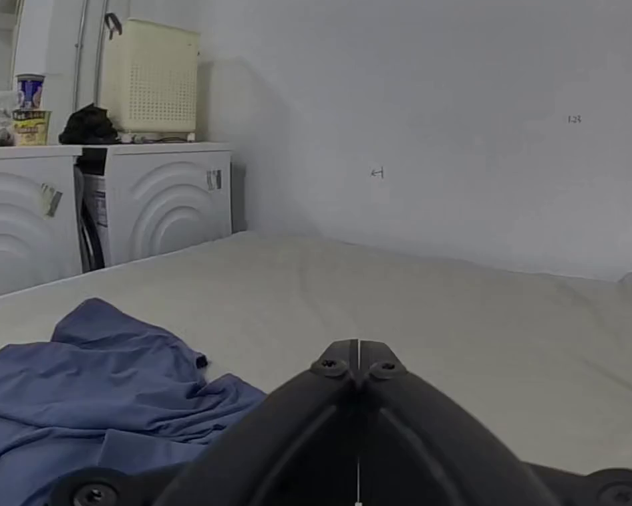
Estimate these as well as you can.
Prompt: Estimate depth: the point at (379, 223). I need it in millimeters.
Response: 1322 millimeters

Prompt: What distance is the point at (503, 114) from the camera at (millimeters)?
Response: 1001 millimeters

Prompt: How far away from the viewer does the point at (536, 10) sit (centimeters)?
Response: 84.8 centimeters

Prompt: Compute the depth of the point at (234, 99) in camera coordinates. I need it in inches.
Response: 62.9 inches

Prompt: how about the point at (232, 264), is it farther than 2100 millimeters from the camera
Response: Nope

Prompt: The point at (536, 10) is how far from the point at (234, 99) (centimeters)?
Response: 129.2 centimeters

